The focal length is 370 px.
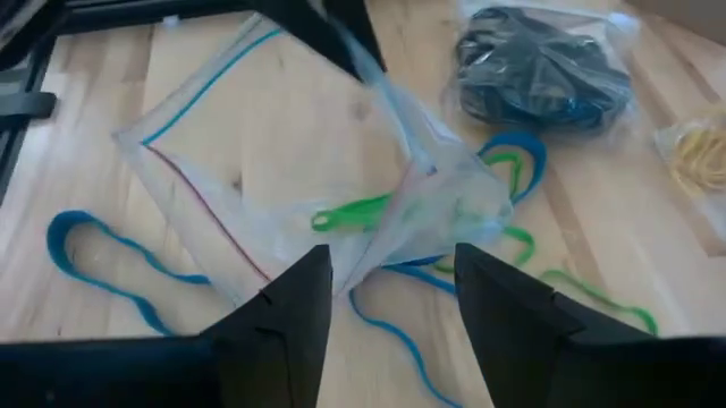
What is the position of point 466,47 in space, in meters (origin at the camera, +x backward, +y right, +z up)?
(-0.293, 0.085, 0.126)

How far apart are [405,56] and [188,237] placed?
0.789 ft

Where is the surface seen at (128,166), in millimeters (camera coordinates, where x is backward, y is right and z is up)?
(-292, -186, 30)

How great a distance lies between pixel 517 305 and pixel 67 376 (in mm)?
69

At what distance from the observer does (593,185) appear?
10.59 inches

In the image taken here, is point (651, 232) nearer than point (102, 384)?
No

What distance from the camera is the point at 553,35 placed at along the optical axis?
278mm

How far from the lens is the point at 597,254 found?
24.5 cm

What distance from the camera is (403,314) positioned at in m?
0.232

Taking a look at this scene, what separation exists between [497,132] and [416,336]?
0.170 metres

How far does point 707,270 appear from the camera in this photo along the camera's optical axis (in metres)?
0.238

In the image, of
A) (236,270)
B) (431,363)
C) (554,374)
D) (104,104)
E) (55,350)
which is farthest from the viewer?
(104,104)

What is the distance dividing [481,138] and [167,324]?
0.856ft

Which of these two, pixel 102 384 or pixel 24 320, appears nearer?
pixel 102 384

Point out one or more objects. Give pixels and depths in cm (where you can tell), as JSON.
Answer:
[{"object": "green rubber band", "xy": [353, 213]}, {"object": "bag", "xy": [285, 149], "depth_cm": 29.4}]

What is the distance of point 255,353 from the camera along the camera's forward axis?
46mm

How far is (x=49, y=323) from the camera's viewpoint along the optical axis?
9.34 inches

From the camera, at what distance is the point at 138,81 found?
33.5 centimetres
